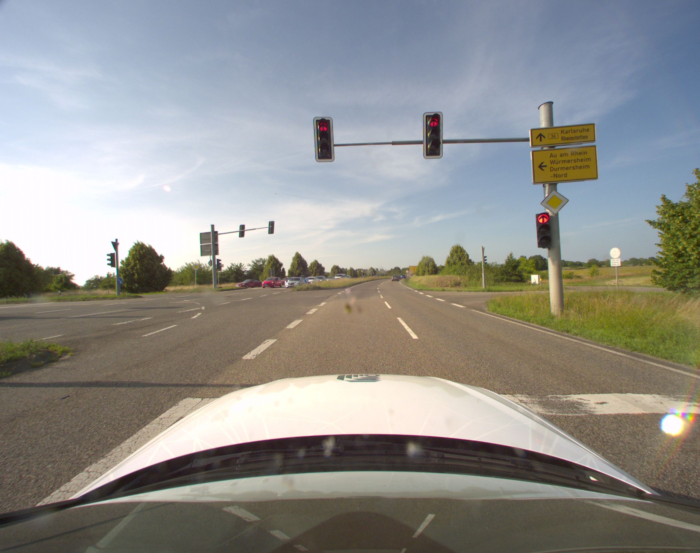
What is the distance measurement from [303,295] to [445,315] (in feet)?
46.0

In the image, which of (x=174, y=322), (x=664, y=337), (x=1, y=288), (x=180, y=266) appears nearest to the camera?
(x=664, y=337)

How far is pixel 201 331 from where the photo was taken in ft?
24.1

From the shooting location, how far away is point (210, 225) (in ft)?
95.4

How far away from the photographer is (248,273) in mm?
78690

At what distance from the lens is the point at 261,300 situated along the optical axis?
55.7ft

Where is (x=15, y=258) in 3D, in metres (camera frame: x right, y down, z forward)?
(-44.61, -2.11, 34.40)

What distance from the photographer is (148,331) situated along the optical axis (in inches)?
295

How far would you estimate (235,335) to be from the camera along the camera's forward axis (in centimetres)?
681

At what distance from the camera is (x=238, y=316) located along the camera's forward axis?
10295 mm

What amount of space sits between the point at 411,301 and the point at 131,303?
1738 centimetres

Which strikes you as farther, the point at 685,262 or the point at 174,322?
the point at 685,262

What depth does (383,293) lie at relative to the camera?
22.2m

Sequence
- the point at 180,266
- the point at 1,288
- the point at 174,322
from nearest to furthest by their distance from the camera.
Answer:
the point at 174,322
the point at 1,288
the point at 180,266

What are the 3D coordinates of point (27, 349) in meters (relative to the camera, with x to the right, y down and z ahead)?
(-6.02, 1.35, 4.81)

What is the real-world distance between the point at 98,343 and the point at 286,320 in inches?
185

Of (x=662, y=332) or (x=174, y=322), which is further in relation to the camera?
(x=174, y=322)

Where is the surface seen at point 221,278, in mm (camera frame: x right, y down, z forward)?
(-34209, 860, 67308)

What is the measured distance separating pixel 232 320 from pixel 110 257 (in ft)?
63.9

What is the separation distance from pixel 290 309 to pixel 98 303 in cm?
1526

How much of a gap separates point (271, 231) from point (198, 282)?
1567 inches

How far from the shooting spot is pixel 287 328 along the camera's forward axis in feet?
25.2

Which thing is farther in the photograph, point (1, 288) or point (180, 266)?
point (180, 266)
